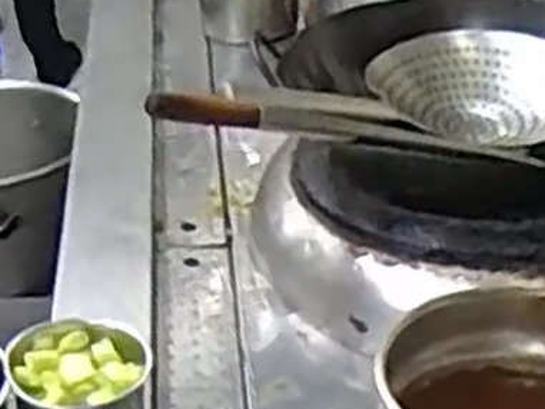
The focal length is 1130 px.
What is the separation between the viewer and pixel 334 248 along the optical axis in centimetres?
113.6

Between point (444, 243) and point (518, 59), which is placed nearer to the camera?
point (444, 243)

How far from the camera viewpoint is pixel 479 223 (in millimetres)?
1075

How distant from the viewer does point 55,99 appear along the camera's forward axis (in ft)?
5.549

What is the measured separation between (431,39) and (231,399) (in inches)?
18.64

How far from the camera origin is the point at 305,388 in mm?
1091

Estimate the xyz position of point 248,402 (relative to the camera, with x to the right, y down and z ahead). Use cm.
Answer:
(-2.2, 18.5, 105.3)

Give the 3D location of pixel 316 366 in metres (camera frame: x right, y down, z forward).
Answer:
(0.044, 0.160, 1.122)

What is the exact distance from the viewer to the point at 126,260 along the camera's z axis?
1182 millimetres

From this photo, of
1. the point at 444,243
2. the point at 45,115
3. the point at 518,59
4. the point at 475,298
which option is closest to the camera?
the point at 475,298

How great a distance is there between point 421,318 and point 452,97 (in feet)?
1.525

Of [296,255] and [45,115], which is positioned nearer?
[296,255]

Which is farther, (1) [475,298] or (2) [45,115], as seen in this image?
(2) [45,115]

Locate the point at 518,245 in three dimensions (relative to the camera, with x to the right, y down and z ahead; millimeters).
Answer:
(219, 38, 1052)

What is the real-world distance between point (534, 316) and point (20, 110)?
1035 millimetres

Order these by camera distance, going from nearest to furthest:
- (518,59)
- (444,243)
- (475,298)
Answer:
(475,298)
(444,243)
(518,59)

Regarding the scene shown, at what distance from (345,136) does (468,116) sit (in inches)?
9.06

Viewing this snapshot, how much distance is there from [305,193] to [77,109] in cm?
58.2

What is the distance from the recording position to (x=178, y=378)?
1.065m

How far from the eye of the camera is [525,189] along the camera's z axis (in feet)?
3.515

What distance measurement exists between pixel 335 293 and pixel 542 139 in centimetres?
26.3

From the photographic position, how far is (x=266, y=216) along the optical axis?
119.9 cm

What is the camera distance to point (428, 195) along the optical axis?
1.087 m
